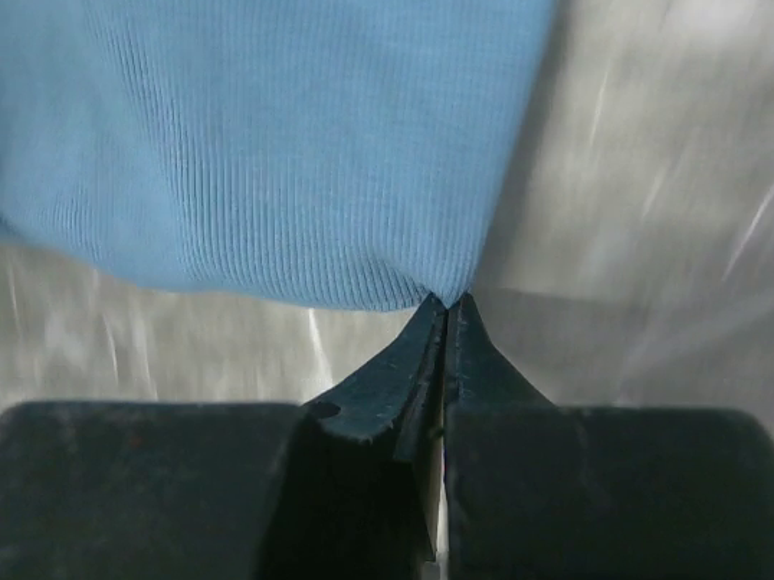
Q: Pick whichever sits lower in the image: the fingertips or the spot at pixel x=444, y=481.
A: the spot at pixel x=444, y=481
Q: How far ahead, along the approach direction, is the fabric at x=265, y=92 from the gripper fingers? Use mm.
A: 31mm
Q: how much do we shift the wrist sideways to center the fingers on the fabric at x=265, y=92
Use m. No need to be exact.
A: 0.04m to the left
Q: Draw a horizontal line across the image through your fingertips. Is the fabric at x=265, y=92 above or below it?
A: above
